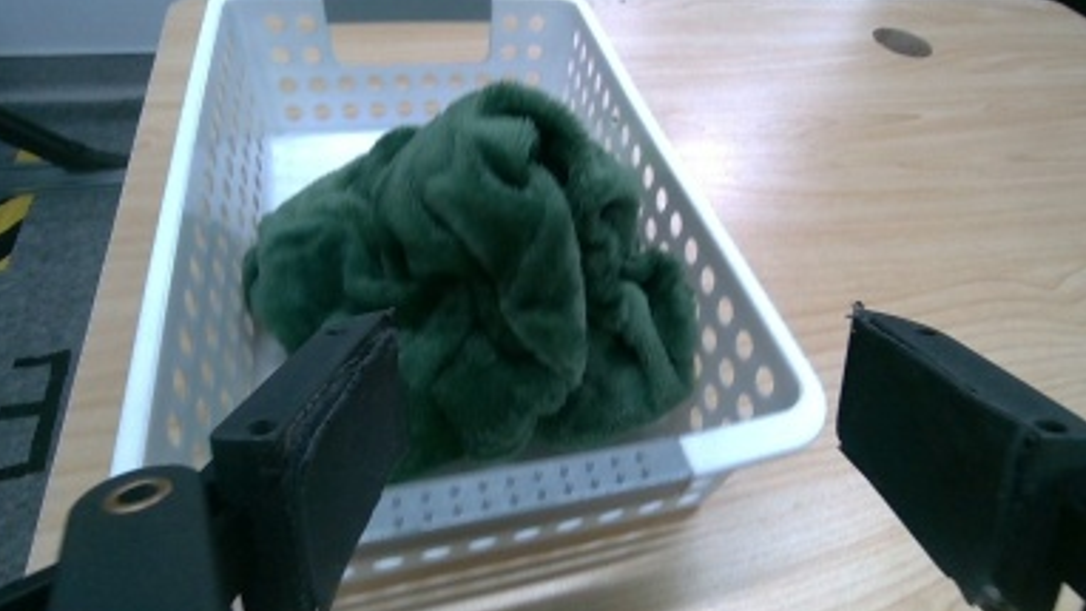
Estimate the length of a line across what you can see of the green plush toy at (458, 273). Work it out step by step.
Real size ≈ 13.3 cm
Edge pixels: (386, 137), (547, 441)
Apparent size = √((547 - 386)² + (441 - 137)²) = 344 px
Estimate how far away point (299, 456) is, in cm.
6.6
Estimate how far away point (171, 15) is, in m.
0.40
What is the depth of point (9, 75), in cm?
125.1
